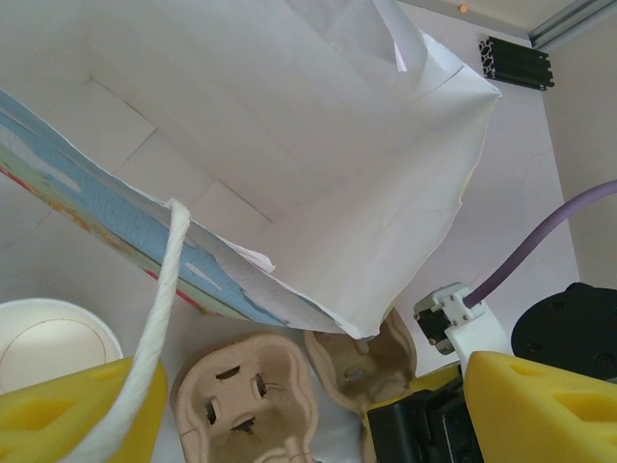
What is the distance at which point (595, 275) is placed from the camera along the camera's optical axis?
0.649 m

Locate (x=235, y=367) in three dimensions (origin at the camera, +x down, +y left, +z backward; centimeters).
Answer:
(11.8, 6.3, -32.6)

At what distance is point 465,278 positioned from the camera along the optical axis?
0.493m

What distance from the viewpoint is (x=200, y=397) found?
294 millimetres

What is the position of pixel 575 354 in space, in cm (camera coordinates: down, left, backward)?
(5.7, -12.2, -17.2)

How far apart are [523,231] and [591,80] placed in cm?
32.2

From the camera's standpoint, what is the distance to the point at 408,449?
0.252 meters

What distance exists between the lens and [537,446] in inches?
2.58

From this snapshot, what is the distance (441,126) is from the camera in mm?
175

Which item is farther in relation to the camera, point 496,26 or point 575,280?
point 496,26

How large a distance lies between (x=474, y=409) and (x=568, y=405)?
24mm

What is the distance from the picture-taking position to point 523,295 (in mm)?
539

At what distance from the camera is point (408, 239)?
0.488 feet

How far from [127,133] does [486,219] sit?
0.461m

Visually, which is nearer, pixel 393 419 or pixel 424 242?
pixel 424 242

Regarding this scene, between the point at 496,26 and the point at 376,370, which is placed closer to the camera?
the point at 376,370

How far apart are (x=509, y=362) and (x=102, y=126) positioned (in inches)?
14.10

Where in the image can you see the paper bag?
[290,145]
